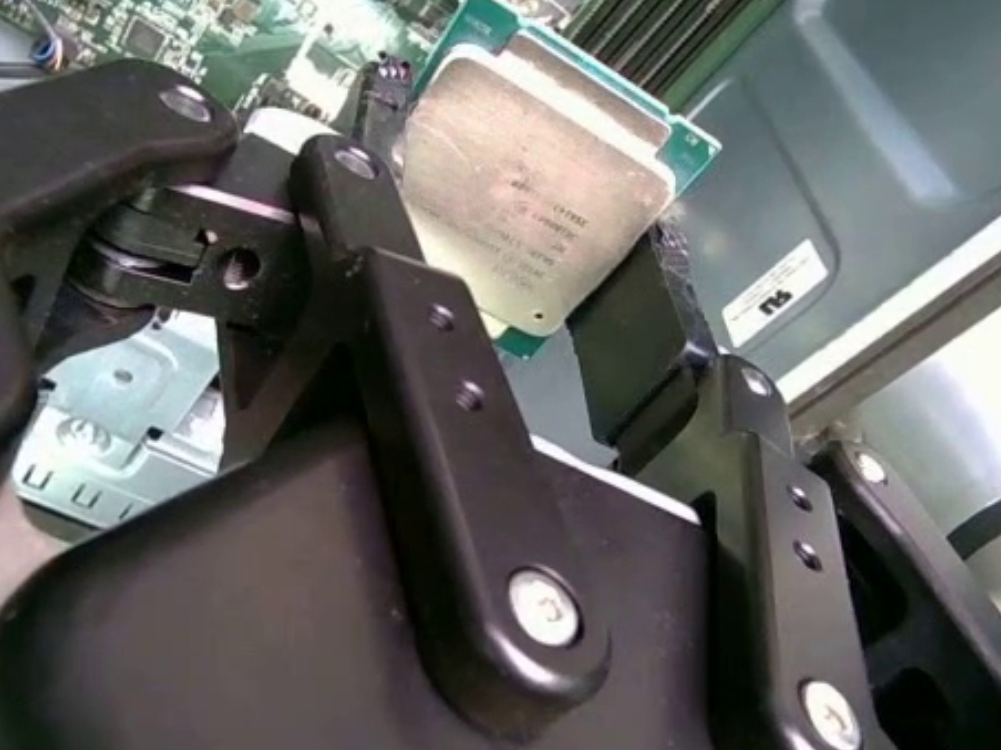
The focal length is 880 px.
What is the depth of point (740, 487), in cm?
10.3
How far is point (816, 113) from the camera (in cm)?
24.5
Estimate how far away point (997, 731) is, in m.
0.095
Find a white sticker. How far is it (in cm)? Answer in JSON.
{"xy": [789, 284], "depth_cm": 22.3}
